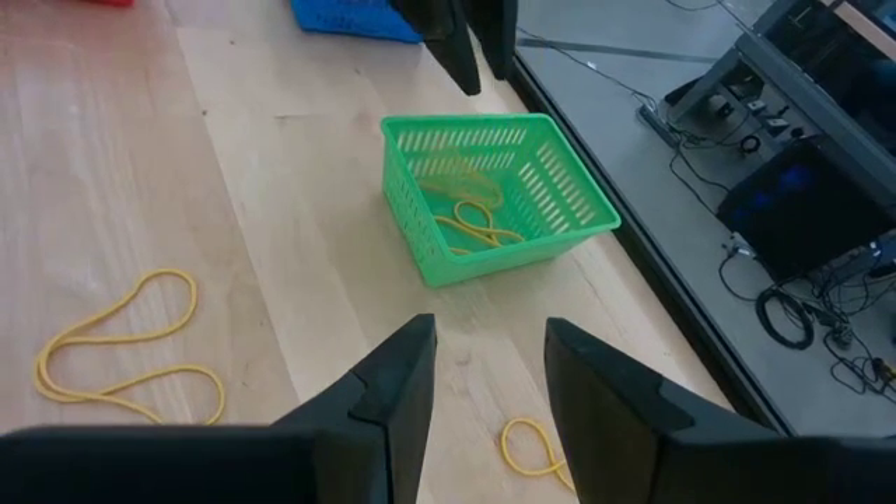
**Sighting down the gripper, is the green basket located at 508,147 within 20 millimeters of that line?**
no

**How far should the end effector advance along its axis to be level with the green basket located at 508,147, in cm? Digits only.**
28.0

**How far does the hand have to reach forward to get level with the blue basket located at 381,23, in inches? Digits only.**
14.4

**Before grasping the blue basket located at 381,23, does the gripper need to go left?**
yes

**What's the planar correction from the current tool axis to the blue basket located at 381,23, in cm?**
7.3 to the left; 10.9 up

